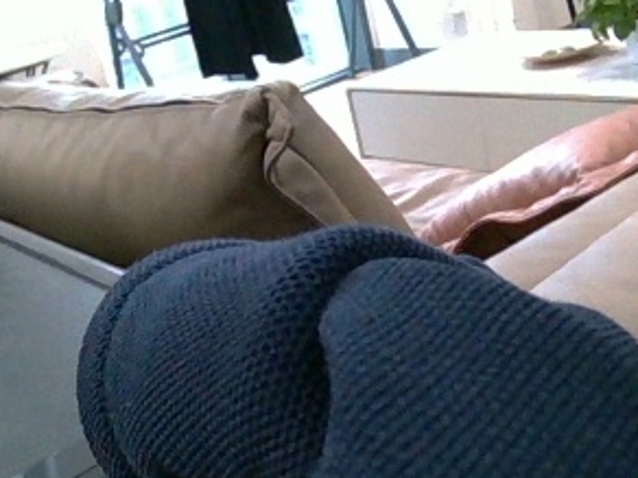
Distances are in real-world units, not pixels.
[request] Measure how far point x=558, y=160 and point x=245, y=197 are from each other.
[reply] 47.8 cm
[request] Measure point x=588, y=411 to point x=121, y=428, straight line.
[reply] 4.6 cm
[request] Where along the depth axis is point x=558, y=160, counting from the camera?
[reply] 103.6 cm
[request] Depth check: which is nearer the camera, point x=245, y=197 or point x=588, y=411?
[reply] point x=588, y=411
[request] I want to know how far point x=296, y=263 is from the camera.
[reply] 7.5 cm
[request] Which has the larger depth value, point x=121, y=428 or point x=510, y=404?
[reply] point x=121, y=428
